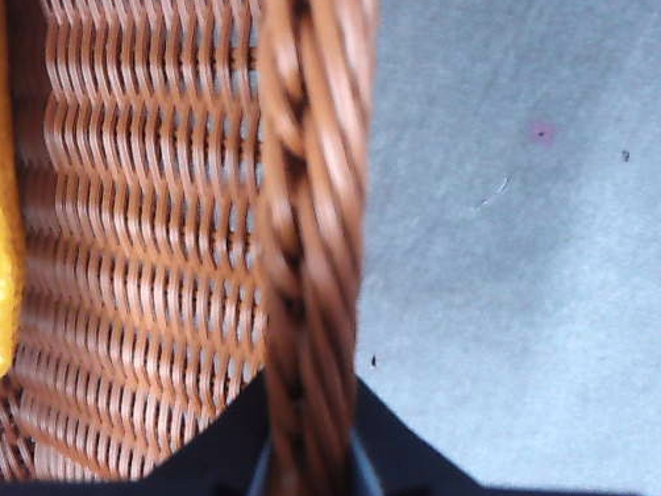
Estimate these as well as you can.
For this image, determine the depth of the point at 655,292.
Approximately 279 mm.
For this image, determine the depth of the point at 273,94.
Approximately 84 mm.
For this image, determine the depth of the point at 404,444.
Approximately 92 mm.
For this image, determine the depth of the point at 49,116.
Approximately 197 mm.
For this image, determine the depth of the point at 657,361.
Approximately 285 mm.
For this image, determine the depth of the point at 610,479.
Approximately 299 mm.
